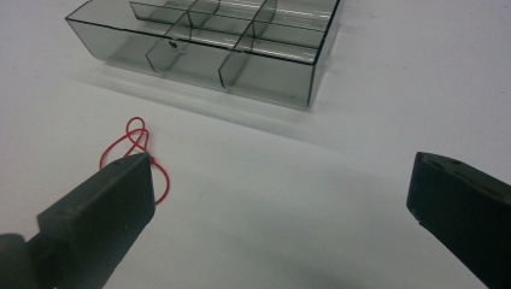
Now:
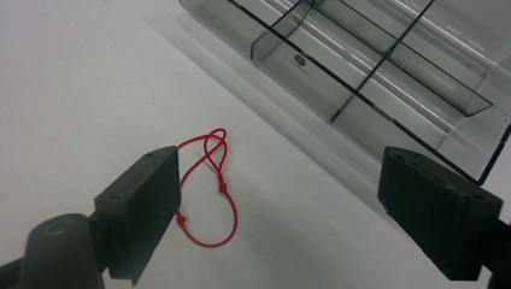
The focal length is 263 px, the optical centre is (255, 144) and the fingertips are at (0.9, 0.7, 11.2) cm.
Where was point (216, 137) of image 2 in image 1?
[139, 130]
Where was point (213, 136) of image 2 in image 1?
[137, 130]
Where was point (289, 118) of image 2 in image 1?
[197, 100]
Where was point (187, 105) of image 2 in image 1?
[113, 118]
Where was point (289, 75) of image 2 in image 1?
[190, 73]
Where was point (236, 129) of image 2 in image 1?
[155, 120]
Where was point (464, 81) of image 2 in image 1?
[316, 28]
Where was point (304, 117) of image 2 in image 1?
[208, 96]
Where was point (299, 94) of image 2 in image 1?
[198, 80]
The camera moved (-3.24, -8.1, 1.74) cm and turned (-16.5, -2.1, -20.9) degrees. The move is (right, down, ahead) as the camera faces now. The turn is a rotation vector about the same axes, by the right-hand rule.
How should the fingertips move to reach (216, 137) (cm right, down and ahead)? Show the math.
Same point in image 1: (139, 130)
Lens distortion: small
With the camera's turn undone = (139, 130) rotated by (16.5, 2.1, 20.9) degrees = (169, 10)
Disparity in y = 10 − 137 = -127 px
Pixels from centre = 10 − 144 = -134 px
Depth = (focal length × move down − pixels from centre × move ahead) ÷ disparity = (263 × (-8.1) − (-134) × 1.74) ÷ (-127) = (-2130.3 − (-233.16)) ÷ (-127) = -1897.14 ÷ (-127) = 14.9 cm
Right of the camera = (x − centre x) × depth ÷ focal length = (216 − 255) × 14.9 ÷ 263 = -2.2 cm
Down from the camera = (y − centre y) × depth ÷ focal length = (137 − 144) × 14.9 ÷ 263 = -0.4 cm
Offset = (right, down, depth) − fingertips = (-2.2, -0.4, 14.9) − (0.9, 0.7, 11.2) = (-3.1, -1.1, 3.7) cm
Between the fingers? no
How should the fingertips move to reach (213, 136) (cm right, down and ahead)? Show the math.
Same point in image 1: (137, 130)
Lens distortion: small
With the camera's turn undone = (137, 130) rotated by (16.5, 2.1, 20.9) degrees = (167, 9)
Disparity in y = 9 − 136 = -127 px
Pixels from centre = 9 − 144 = -135 px
Depth = (focal length × move down − pixels from centre × move ahead) ÷ disparity = (263 × (-8.1) − (-135) × 1.74) ÷ (-127) = (-2130.3 − (-234.9)) ÷ (-127) = -1895.4 ÷ (-127) = 14.9 cm
Right of the camera = (x − centre x) × depth ÷ focal length = (213 − 255) × 14.9 ÷ 263 = -2.4 cm
Down from the camera = (y − centre y) × depth ÷ focal length = (136 − 144) × 14.9 ÷ 263 = -0.5 cm
Offset = (right, down, depth) − fingertips = (-2.4, -0.5, 14.9) − (0.9, 0.7, 11.2) = (-3.3, -1.2, 3.7) cm
Between the fingers? no
